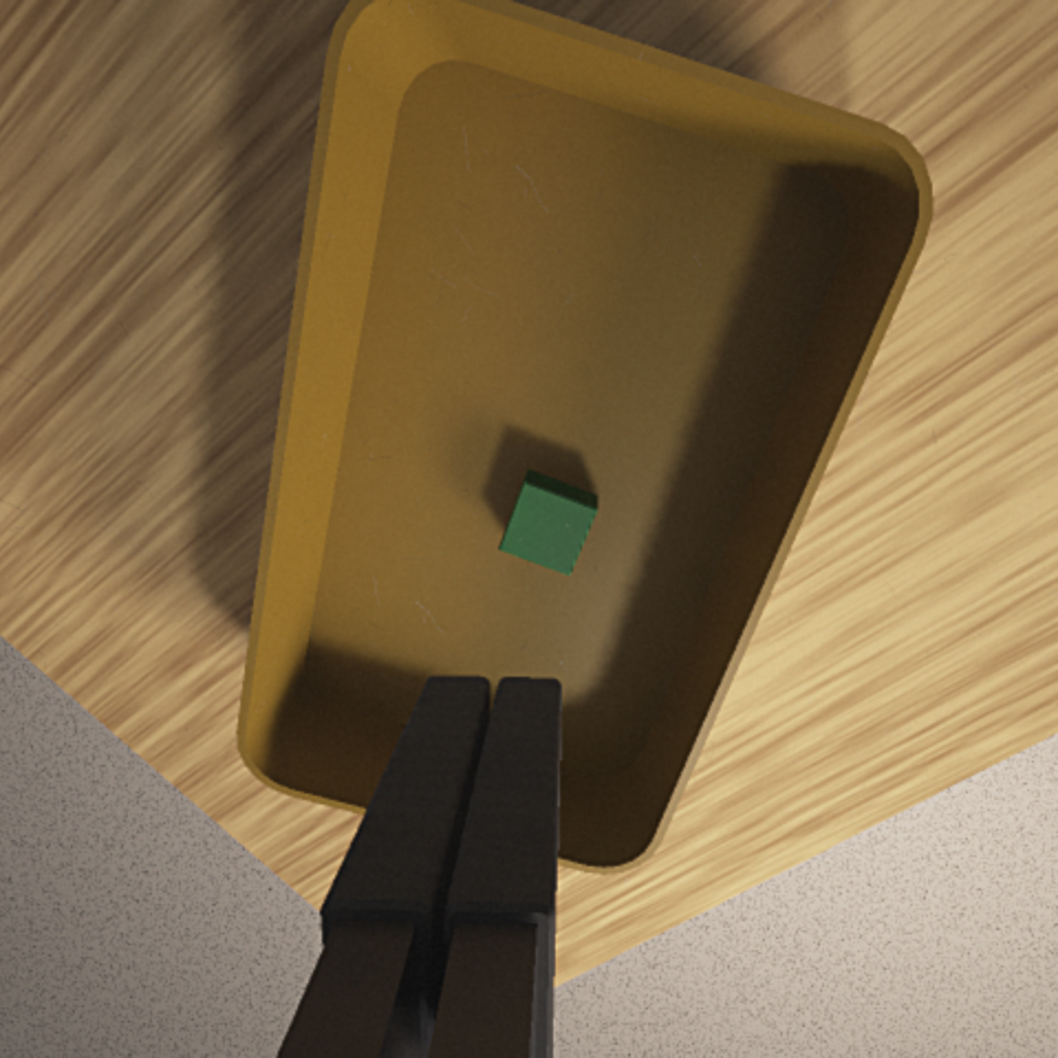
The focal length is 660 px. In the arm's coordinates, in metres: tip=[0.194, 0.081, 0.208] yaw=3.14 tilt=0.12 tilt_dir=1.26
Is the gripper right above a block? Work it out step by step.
Block: pixel (549, 523)
Going straight down, the gripper lands at: (559, 455)
Offset right in the image ≈ -0.002 m
Offset up in the image ≈ -0.022 m
Image right, in the arm's axes = (cos(yaw), sin(yaw)) = (cos(3.14), sin(3.14)) = (-1.000, 0.002)
Image up, in the arm's axes = (-sin(yaw), cos(yaw)) = (-0.002, -1.000)
Move = offset right · image right + offset up · image up = -0.002 · (-1.000, 0.002) + (-0.022) · (-0.002, -1.000) = (0.002, 0.022) m
Goal = tip + move = (0.194, 0.081) + (0.002, 0.022) = (0.196, 0.103) m
Distance to move = √(0.002² + 0.022²) = 0.022 m
Lined up (within 0.02 m)? 0.022 ≥ 0.02, so no
